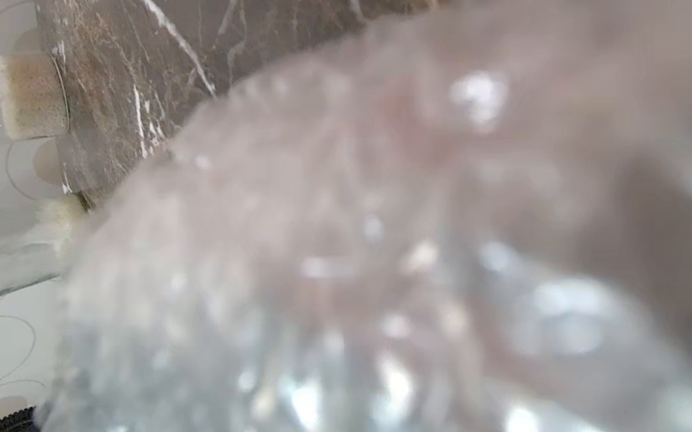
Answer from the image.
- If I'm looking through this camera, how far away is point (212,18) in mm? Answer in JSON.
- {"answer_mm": 157}
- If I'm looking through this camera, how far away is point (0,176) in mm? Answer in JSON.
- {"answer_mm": 481}
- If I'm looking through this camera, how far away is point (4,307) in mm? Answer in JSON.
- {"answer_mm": 560}
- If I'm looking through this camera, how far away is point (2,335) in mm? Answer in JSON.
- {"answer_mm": 574}
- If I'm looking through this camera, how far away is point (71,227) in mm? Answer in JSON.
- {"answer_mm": 400}
